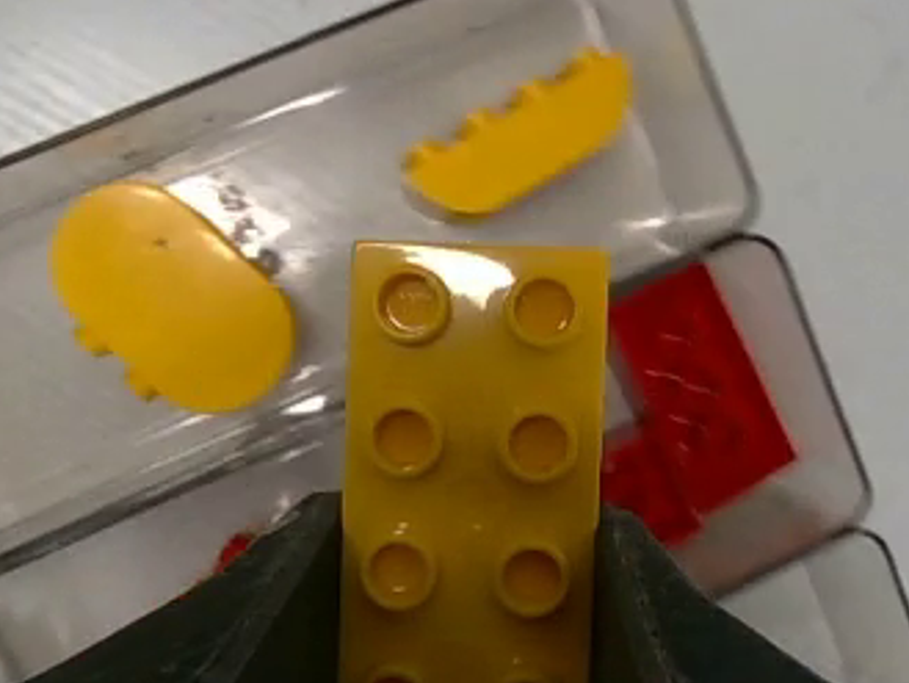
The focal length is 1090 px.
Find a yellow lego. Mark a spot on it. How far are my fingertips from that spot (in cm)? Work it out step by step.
Where the fingertips would meet: pixel (467, 527), depth: about 14.9 cm
Yellow lego: pixel (476, 341), depth: about 13.2 cm
Forward = object depth - fingertip depth = 13.2 - 14.9 = -1.7 cm
Right of the fingertips: about 0.2 cm
Down from the fingertips: about -2.4 cm
Distance = sqrt(forward^2 + right^2 + down^2) = sqrt((-1.7)^2 + 0.2^2 + (-2.4)^2) = 2.9 cm
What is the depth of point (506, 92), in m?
0.304
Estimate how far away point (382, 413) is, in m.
0.130
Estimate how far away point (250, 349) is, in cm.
26.5
